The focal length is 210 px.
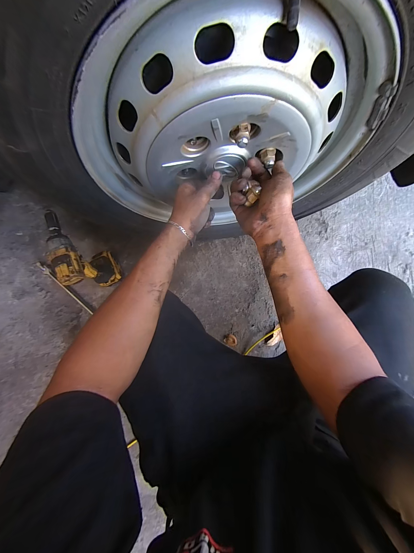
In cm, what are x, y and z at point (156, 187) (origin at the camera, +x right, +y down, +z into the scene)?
(-9.1, -15.9, 37.3)

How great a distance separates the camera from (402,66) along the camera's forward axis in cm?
21.7

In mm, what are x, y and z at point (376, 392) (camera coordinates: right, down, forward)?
(189, 129, 231)

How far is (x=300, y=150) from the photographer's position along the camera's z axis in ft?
1.03

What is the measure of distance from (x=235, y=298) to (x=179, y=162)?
50.0cm

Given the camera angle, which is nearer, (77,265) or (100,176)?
(100,176)

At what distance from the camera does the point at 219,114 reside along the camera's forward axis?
24.4cm

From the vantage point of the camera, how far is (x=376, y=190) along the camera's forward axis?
2.462 ft

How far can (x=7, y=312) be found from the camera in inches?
28.06

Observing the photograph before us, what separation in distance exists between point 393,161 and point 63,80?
0.47m

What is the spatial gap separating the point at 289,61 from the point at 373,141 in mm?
199

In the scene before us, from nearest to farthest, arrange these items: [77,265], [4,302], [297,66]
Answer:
[297,66] < [77,265] < [4,302]

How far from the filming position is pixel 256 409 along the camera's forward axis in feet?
1.05

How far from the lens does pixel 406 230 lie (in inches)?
28.55

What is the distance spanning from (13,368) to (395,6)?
110.2 centimetres

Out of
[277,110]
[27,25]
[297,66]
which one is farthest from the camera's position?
[277,110]

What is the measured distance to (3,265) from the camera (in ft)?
2.43

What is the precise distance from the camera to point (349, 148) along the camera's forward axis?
0.35 meters

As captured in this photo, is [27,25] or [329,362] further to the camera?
[329,362]

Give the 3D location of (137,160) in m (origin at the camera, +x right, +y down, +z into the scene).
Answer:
(-0.105, -0.174, 0.311)

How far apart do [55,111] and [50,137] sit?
35mm

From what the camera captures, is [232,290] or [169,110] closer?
[169,110]

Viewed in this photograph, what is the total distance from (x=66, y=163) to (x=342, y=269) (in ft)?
2.69
